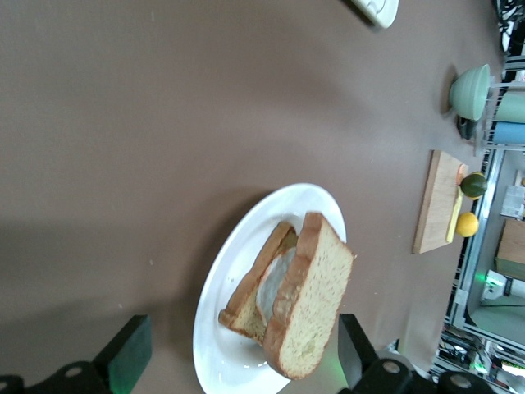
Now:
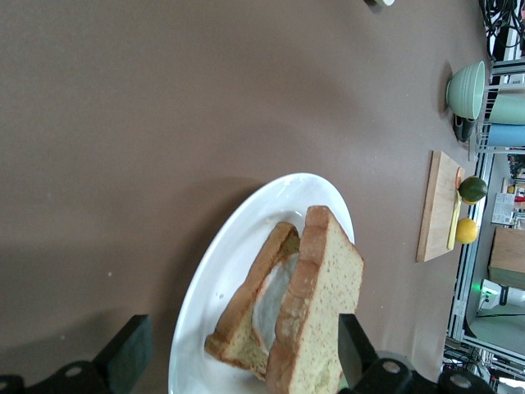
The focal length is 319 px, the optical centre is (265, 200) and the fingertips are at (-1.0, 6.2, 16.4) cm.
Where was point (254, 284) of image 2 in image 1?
[258, 271]
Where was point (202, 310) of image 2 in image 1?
[217, 291]
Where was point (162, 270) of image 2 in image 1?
[188, 259]
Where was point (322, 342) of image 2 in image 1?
[310, 319]
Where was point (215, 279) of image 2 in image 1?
[228, 267]
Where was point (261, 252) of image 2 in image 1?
[264, 246]
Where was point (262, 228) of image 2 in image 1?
[267, 227]
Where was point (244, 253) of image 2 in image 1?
[251, 246]
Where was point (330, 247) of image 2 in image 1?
[322, 245]
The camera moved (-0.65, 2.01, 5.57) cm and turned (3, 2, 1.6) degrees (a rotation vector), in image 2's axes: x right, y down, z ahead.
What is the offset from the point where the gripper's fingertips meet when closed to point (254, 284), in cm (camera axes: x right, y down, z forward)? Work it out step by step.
In image 1: (258, 271)
Lens distortion: small
Corrected for the turn = (258, 271) rotated by (-3, -2, -1.6) degrees = (249, 289)
Parallax in x = 249 − 254 = -5 px, too small to triangulate
Depth by eye ≈ 23.4 cm
Right of the camera = (x − centre x) × depth / focal length = (254 − 265) × 23.4 / 319 = -0.8 cm
Down from the camera = (y − centre y) × depth / focal length = (284 − 200) × 23.4 / 319 = 6.2 cm
From the fingertips = (right, down, depth) − fingertips = (-0.8, 6.2, 23.4) − (-1.0, 6.2, 16.4) = (0.2, 0.0, 7.0) cm
Between the fingers? no
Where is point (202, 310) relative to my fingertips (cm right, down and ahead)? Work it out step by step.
In image 1: (217, 291)
Lens distortion: small
Corrected for the turn = (217, 291) rotated by (-3, -2, -1.6) degrees = (208, 311)
Parallax in x = 208 − 202 = 6 px, too small to triangulate
Depth by eye ≈ 19.7 cm
Right of the camera = (x − centre x) × depth / focal length = (202 − 265) × 19.7 / 319 = -3.9 cm
Down from the camera = (y − centre y) × depth / focal length = (310 − 200) × 19.7 / 319 = 6.8 cm
From the fingertips = (right, down, depth) − fingertips = (-3.9, 6.8, 19.7) − (-1.0, 6.2, 16.4) = (-2.9, 0.6, 3.3) cm
Between the fingers? no
